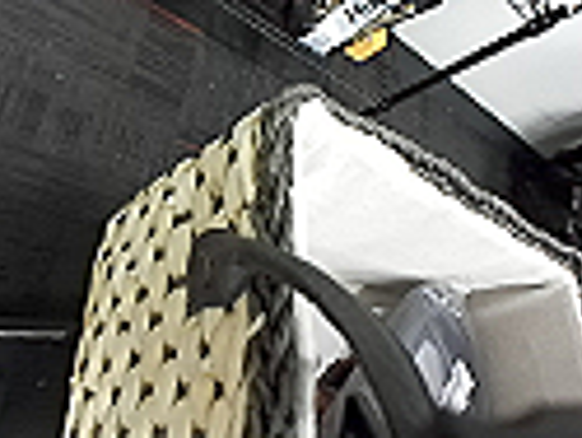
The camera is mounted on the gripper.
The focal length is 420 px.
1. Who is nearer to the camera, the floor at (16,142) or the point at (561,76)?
floor at (16,142)
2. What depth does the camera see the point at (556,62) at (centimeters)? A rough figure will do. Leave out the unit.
146
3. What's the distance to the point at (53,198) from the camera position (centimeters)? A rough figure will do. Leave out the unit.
75
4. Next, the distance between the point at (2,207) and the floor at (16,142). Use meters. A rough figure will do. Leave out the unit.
0.12
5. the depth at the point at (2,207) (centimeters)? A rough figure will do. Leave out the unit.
70
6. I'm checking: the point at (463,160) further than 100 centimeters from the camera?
Yes
